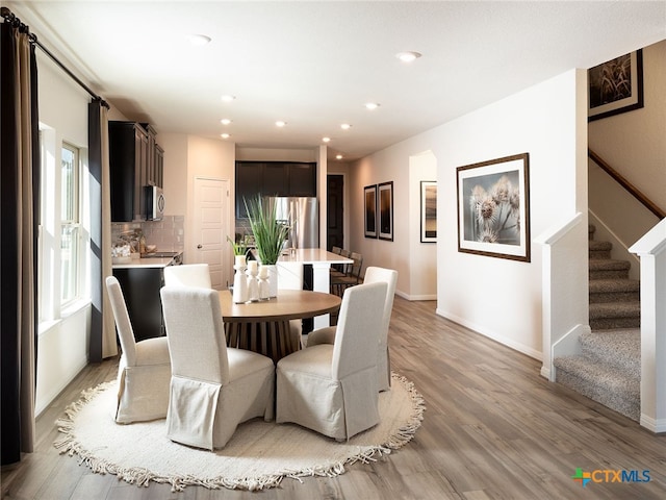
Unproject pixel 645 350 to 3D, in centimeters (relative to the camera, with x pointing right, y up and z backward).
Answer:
(198, -63, -314)

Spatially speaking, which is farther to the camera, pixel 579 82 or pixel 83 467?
pixel 579 82

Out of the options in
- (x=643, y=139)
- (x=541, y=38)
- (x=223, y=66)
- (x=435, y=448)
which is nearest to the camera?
(x=435, y=448)

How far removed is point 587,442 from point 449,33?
2.70 m

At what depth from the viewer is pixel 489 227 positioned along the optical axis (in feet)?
17.9

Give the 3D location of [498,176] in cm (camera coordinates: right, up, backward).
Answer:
(175, 77, -525)

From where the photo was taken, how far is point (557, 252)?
4.05 m

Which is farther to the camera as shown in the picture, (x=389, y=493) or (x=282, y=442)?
(x=282, y=442)

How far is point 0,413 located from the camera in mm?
2631

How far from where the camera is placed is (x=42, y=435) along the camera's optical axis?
302 centimetres

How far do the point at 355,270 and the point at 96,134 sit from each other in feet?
11.3

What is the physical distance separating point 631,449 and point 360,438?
1.53m

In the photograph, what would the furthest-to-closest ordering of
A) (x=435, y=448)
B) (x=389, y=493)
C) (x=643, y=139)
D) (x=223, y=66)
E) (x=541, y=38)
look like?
(x=643, y=139) > (x=223, y=66) > (x=541, y=38) > (x=435, y=448) > (x=389, y=493)

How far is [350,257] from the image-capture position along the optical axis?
6375mm

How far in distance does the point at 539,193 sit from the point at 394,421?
2.67 meters

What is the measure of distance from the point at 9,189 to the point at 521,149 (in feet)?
14.0

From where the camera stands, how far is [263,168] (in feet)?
28.9

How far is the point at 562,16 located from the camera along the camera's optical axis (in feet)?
9.98

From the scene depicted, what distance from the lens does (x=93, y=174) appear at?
455 centimetres

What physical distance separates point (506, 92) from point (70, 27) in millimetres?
3777

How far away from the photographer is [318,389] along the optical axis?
2.93 meters

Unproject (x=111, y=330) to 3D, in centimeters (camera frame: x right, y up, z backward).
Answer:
(-212, -77, -476)

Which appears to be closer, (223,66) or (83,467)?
(83,467)
